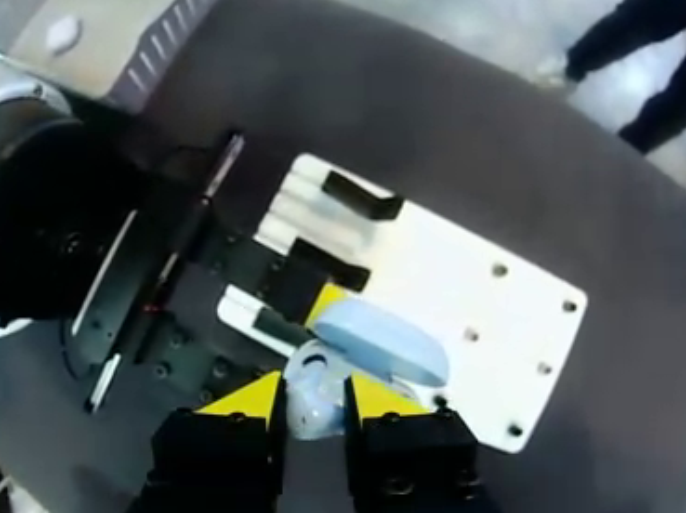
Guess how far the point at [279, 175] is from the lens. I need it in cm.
Depth: 33.1 centimetres.
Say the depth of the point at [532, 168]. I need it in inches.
Looks like 13.1 inches.
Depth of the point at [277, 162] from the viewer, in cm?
Looks like 33.2 centimetres.
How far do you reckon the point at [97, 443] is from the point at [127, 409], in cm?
They're about 5.9 centimetres apart.
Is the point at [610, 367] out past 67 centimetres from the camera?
nope
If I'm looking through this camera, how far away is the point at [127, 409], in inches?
Roughly 12.0 inches from the viewpoint.
